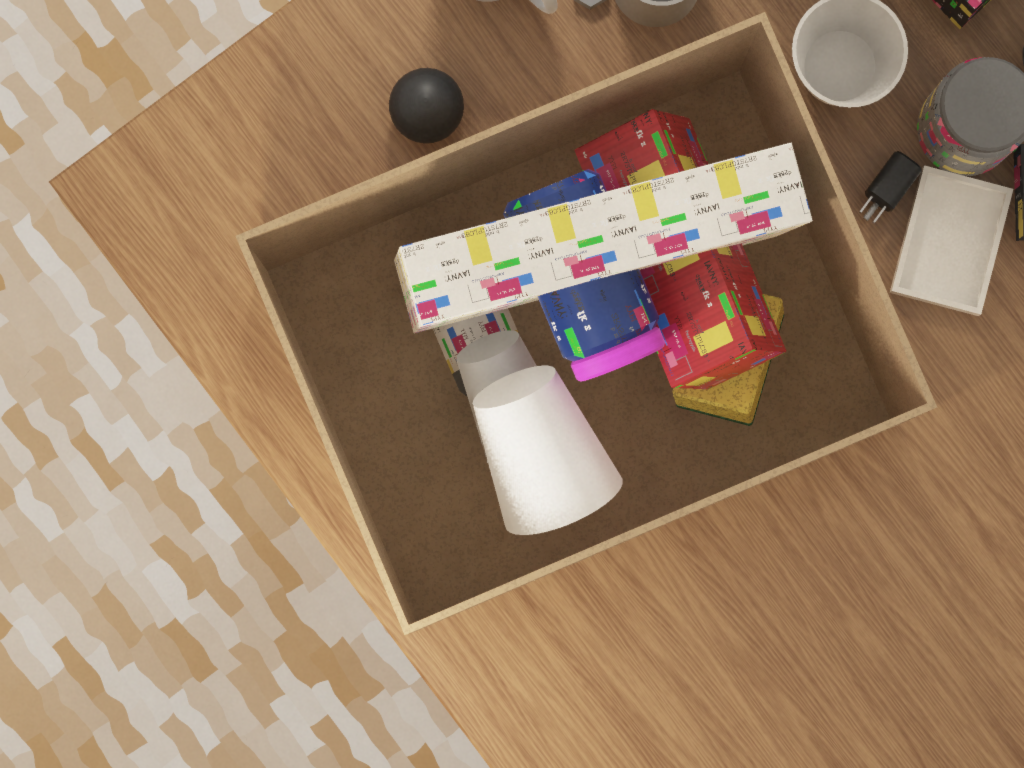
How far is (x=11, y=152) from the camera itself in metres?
3.148

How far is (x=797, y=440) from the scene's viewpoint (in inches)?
99.54

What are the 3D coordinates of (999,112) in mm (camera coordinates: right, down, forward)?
(352, -196, 2419)

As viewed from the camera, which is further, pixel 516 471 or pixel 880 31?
pixel 880 31

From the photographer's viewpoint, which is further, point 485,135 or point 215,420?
point 215,420

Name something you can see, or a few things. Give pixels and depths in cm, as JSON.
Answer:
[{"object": "cup", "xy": [542, 452], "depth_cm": 233.6}, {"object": "box", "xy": [601, 237], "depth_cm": 230.2}]

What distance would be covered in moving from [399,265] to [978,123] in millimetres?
431

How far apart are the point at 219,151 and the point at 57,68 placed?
2.146ft

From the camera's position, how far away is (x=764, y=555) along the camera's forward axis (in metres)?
2.526

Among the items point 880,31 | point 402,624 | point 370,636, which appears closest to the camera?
point 402,624

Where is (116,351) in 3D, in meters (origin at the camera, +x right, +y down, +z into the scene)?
(-0.371, -0.030, 3.136)

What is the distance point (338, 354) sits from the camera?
99.68 inches

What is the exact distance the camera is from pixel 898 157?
251.7 centimetres

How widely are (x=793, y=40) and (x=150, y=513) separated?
0.931 metres

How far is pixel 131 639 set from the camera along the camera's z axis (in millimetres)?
3118

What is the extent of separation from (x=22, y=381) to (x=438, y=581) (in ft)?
2.459

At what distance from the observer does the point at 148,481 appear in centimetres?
312.8

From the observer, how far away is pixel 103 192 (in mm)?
2542
